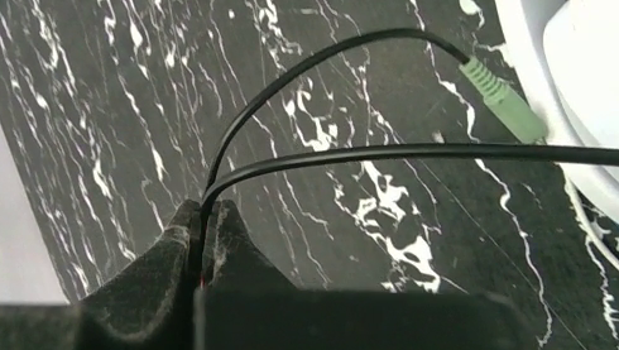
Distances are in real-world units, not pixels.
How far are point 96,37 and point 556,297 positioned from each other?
410mm

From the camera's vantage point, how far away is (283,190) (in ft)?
1.202

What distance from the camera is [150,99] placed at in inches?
17.36

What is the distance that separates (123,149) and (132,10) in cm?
13.9

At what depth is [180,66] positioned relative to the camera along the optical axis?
1.314 ft

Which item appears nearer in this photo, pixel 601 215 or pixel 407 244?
pixel 601 215

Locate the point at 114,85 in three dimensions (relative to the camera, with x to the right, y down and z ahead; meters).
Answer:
(-0.177, -0.081, 0.476)

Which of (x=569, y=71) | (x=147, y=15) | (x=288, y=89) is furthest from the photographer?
(x=147, y=15)

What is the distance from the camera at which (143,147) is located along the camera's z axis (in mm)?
473

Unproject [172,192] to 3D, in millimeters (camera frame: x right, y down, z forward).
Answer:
(-118, 15, 462)

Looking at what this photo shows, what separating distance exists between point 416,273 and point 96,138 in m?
0.359

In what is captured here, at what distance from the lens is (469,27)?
0.819ft

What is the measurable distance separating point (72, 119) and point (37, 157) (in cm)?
14.6

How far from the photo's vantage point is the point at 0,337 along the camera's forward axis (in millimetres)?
30

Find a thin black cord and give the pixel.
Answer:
(457, 150)

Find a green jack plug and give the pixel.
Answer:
(502, 104)

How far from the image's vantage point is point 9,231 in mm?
737

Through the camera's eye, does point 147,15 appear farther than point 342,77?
Yes

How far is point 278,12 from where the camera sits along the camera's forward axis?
320mm
